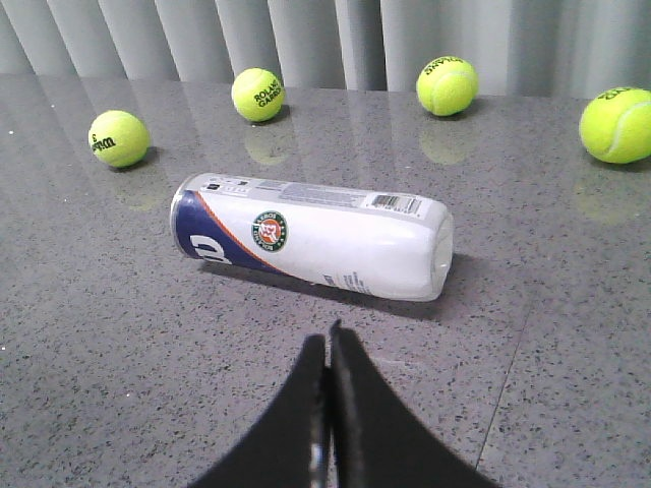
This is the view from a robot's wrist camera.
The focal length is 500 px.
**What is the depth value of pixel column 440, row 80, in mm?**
536

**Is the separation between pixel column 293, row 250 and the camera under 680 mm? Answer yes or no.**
yes

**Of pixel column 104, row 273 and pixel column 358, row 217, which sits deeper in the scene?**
pixel column 104, row 273

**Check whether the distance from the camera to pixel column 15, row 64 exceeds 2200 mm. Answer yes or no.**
no

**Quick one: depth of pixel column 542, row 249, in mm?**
364

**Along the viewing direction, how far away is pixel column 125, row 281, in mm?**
420

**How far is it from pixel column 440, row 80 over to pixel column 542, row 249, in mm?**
248

